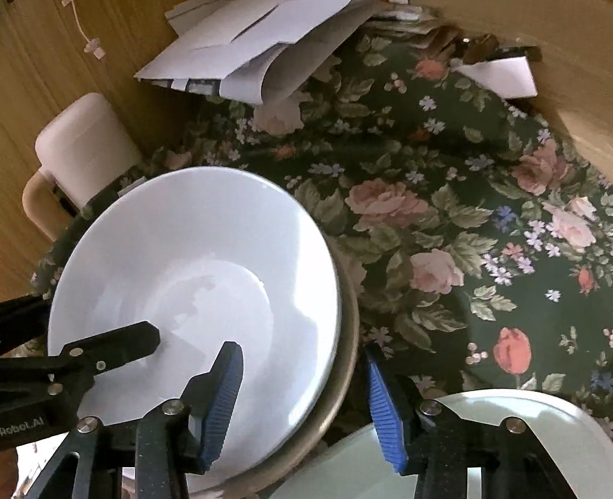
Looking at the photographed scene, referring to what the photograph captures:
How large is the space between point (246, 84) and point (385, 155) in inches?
5.53

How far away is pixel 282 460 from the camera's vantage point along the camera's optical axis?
8.0 centimetres

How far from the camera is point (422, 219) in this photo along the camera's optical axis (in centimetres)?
19.7

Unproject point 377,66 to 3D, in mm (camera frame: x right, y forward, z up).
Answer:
(49, 175, 129)

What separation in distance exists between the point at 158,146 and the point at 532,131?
13.90 inches

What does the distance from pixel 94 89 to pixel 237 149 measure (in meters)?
0.172

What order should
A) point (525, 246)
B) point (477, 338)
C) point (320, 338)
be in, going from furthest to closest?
1. point (525, 246)
2. point (477, 338)
3. point (320, 338)

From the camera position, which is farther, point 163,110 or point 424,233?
point 163,110

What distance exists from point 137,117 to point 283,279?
0.851 feet

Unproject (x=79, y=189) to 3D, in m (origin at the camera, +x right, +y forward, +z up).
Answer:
(-0.196, 0.198, 0.057)

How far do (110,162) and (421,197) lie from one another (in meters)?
0.254

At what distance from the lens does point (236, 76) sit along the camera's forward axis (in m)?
0.150

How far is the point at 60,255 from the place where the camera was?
193mm

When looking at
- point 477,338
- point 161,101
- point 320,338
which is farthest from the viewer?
point 161,101

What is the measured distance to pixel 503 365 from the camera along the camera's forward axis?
12.7cm

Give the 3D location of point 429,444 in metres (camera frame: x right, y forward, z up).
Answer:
(0.031, 0.057, -0.047)

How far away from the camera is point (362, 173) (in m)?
0.236

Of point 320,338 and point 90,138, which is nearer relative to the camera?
point 320,338

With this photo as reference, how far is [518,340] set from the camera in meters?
0.132

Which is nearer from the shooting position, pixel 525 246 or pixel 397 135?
pixel 525 246

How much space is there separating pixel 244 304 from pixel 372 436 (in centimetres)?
9.2

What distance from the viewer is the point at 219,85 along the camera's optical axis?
16.4cm

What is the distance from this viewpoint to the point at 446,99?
6.85 inches
